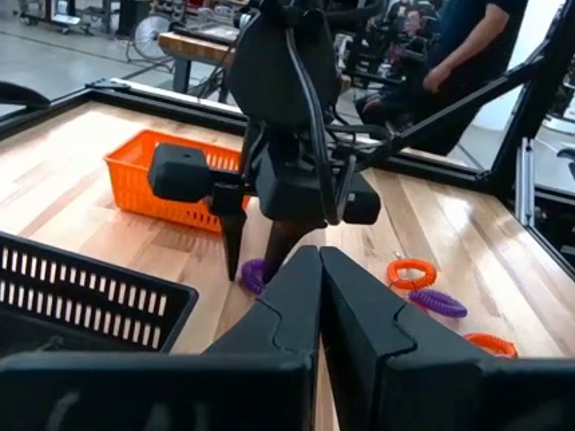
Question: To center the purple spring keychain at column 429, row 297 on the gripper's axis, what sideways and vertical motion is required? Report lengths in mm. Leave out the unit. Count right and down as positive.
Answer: (125, 174)

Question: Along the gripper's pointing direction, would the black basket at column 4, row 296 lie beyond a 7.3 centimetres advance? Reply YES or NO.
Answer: YES

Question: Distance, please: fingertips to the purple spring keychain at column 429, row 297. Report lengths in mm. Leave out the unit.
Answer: 330

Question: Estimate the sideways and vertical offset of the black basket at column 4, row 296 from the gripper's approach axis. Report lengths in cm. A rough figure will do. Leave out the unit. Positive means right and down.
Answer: (-20, 11)

